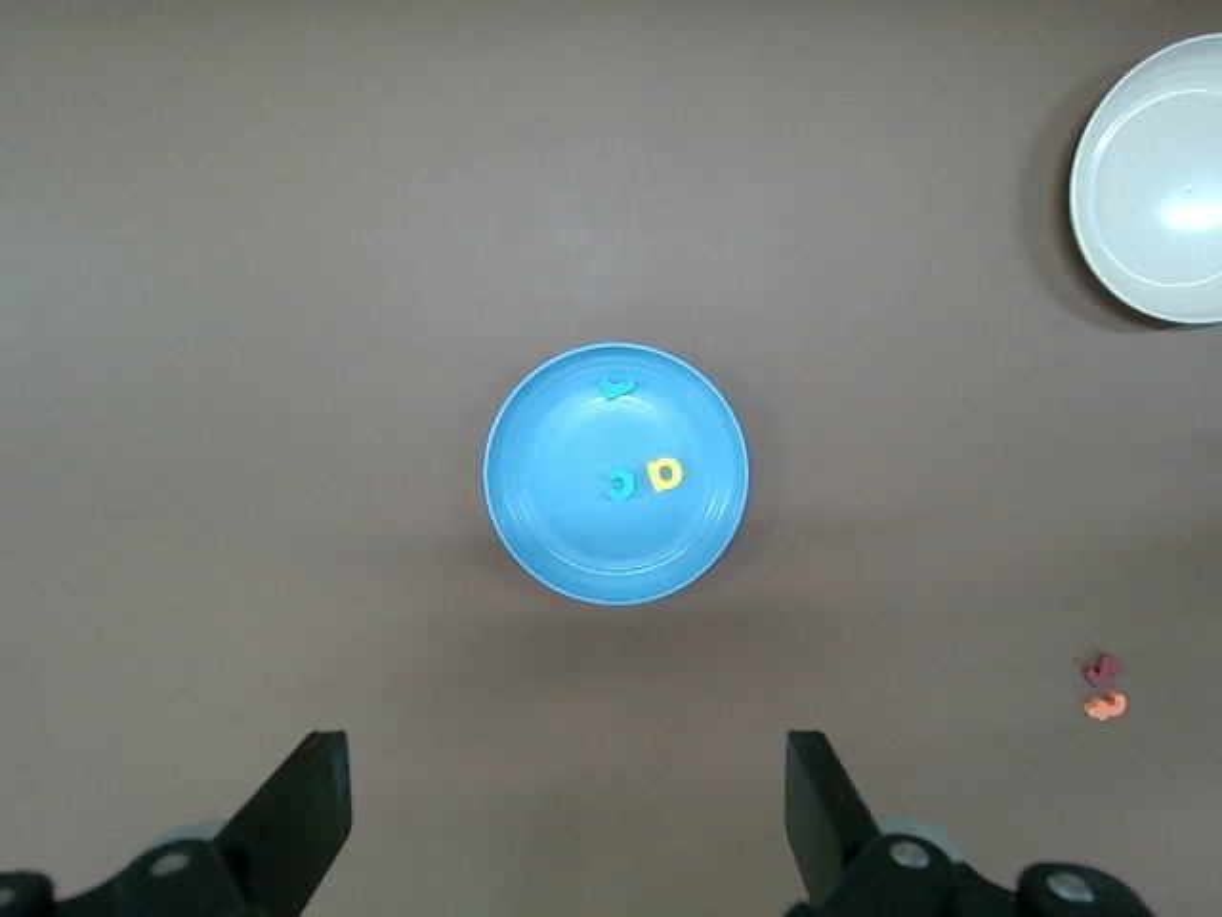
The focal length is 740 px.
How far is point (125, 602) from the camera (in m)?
0.593
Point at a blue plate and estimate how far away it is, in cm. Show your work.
Pixel: (617, 447)
Opposite edges: (485, 473), (747, 473)
Span in the image = 747 - 485 = 262 px
True span ≈ 19.5 cm
Distance = focal length * true span / span in the image = 740 * 19.5 / 262 = 55.1 cm
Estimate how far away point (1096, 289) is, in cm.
55.4
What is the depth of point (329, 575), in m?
0.589
